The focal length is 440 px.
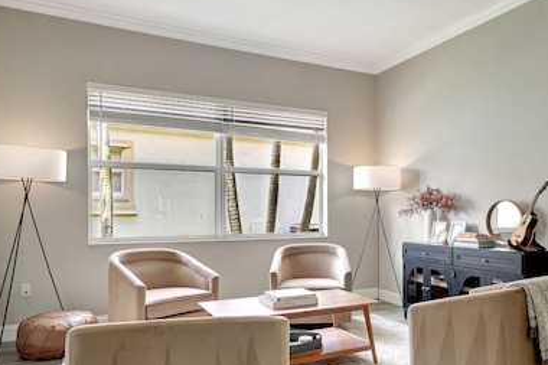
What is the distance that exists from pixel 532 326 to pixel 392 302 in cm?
309

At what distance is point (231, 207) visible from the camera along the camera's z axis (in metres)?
4.72

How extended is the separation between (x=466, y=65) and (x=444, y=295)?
2199mm

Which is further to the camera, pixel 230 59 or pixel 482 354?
pixel 230 59

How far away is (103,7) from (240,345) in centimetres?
372

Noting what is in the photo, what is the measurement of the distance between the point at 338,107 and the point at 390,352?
119 inches

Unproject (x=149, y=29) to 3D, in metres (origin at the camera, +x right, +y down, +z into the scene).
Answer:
(-1.18, -1.45, 4.43)

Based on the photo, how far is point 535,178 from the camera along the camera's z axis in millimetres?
3434

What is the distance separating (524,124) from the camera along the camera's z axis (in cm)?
357

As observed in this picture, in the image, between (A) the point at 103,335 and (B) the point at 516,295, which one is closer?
(A) the point at 103,335

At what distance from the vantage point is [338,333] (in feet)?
10.5

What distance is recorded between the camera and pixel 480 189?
3.92m

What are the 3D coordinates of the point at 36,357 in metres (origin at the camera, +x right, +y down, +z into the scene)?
(-1.73, 1.29, 3.24)

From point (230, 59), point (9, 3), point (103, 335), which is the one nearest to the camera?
point (103, 335)

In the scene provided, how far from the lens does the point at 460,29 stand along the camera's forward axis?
13.9 ft

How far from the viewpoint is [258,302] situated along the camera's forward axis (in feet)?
10.1

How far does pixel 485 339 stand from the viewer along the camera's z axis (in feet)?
6.43

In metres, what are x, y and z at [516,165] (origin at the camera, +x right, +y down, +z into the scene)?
(2.07, -0.14, 3.60)

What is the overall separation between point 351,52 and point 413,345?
364cm

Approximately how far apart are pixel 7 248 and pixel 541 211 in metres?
4.42

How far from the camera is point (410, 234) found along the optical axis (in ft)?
15.7

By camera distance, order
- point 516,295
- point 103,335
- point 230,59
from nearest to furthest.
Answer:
point 103,335, point 516,295, point 230,59

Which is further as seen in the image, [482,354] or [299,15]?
[299,15]
